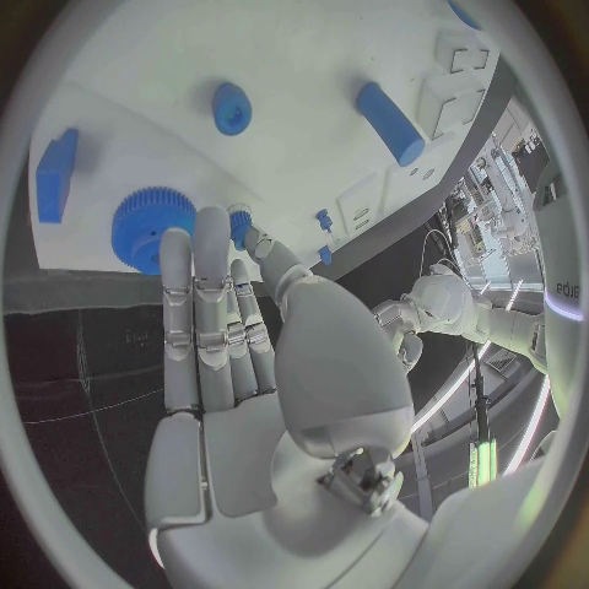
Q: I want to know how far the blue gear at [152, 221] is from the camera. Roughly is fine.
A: 0.07 m
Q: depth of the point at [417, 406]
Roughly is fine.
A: 0.93 m
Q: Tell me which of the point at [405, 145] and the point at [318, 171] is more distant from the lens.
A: the point at [318, 171]
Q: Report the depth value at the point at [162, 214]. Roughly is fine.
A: 0.07 m
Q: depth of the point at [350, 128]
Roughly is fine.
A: 0.08 m
